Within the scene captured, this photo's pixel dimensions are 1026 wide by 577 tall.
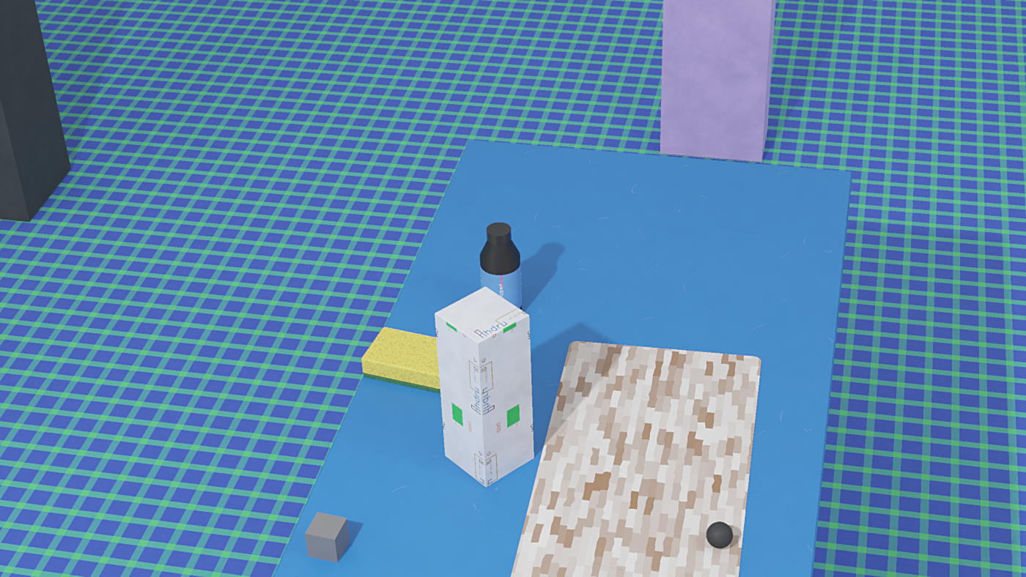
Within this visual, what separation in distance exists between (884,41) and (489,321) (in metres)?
2.43

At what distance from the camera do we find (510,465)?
188.7 cm

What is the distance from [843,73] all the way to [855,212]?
0.57 m

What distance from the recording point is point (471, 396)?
1814mm

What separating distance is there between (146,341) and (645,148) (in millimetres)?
1138

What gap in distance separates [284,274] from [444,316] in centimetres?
153.4

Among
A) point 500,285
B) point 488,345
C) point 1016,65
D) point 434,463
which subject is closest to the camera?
point 488,345

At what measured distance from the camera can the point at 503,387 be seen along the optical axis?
1.82 meters

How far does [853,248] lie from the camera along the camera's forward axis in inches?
129.62

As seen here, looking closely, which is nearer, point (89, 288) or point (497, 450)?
point (497, 450)

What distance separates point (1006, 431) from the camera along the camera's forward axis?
2849 mm

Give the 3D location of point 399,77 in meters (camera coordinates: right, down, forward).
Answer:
(-0.260, -0.480, 3.897)

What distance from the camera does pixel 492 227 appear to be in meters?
2.06

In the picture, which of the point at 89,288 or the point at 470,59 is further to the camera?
the point at 470,59

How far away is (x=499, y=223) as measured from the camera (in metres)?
2.07

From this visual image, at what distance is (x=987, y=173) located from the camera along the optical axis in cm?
349.2

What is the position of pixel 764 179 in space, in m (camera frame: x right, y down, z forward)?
(0.348, -0.151, 2.364)
